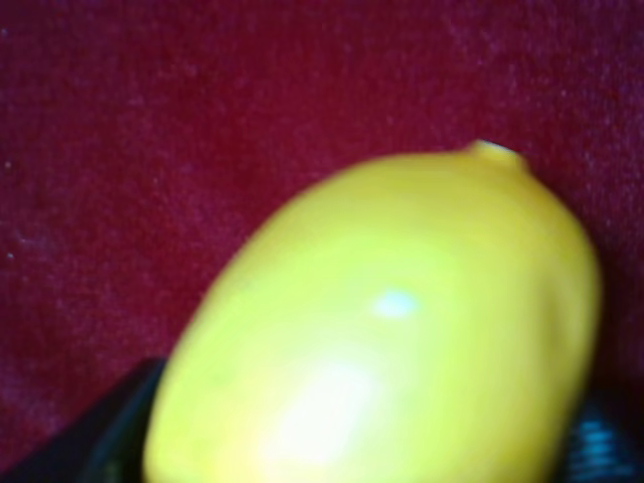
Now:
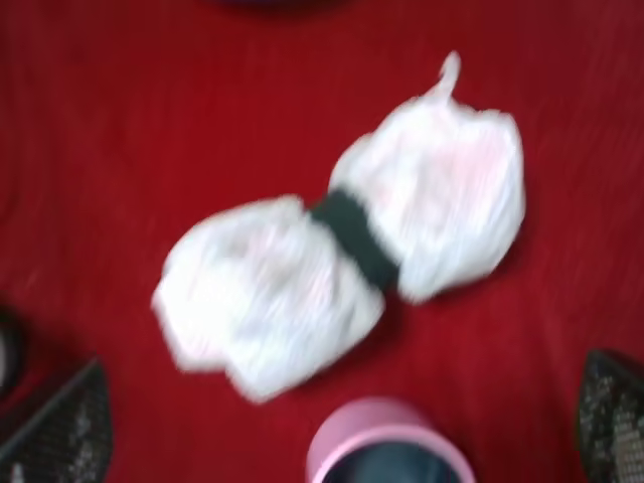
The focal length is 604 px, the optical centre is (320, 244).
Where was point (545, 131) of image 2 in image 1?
out of view
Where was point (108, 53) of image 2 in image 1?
out of view
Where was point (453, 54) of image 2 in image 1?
out of view
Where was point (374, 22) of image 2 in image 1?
out of view
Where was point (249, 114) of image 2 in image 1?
out of view
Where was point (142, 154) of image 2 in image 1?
out of view
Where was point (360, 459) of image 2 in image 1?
out of view
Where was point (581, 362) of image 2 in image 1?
out of view
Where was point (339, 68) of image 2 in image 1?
out of view
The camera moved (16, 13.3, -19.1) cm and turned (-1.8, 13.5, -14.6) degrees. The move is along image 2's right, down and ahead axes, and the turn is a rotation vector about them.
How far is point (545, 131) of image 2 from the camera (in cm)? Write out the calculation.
Same point in image 1: out of view, so can't triangulate
Estimated depth ≈ 36.1 cm
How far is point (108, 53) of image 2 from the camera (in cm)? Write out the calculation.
Same point in image 1: out of view, so can't triangulate
Estimated depth ≈ 32.5 cm
